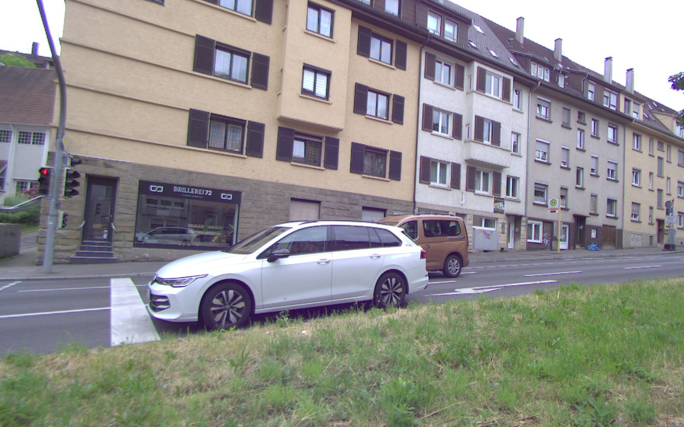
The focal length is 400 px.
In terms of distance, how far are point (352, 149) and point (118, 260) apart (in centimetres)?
1150

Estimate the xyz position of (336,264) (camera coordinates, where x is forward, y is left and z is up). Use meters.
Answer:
(6.08, 0.08, -0.74)

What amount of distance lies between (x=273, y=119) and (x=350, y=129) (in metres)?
4.12

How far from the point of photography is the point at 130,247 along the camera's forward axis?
15.4 meters

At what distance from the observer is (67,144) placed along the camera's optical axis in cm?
1455

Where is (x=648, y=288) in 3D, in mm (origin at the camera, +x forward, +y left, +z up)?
(7519, -5826, -1371)

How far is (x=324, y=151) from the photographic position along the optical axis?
19.8 m

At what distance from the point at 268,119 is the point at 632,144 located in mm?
34119

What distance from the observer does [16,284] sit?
8.40 metres

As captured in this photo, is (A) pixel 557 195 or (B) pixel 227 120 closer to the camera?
(B) pixel 227 120

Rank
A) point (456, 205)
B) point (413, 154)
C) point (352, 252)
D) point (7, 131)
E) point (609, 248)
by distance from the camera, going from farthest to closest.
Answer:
point (7, 131), point (609, 248), point (456, 205), point (413, 154), point (352, 252)

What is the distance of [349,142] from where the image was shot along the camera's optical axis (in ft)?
67.3

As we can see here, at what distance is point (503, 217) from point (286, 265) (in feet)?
76.8

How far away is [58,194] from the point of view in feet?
47.0

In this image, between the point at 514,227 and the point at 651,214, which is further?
the point at 651,214

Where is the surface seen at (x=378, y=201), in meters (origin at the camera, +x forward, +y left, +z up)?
(21.17, -1.93, 0.63)

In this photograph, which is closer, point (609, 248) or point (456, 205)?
point (456, 205)

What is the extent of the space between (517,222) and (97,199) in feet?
80.3

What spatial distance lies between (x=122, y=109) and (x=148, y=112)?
0.89 meters

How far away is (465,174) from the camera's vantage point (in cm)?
2456

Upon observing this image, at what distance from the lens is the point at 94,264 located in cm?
1282

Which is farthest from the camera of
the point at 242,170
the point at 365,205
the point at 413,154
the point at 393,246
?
the point at 413,154

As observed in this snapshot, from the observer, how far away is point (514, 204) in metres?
26.9
